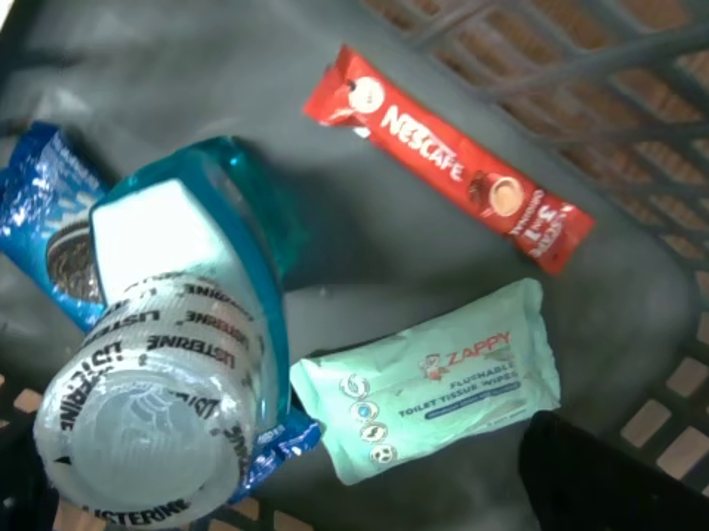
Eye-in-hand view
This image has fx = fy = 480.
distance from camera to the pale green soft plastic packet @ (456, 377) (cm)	23.6
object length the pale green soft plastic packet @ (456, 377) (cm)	11.9
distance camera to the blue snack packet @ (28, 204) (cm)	20.9
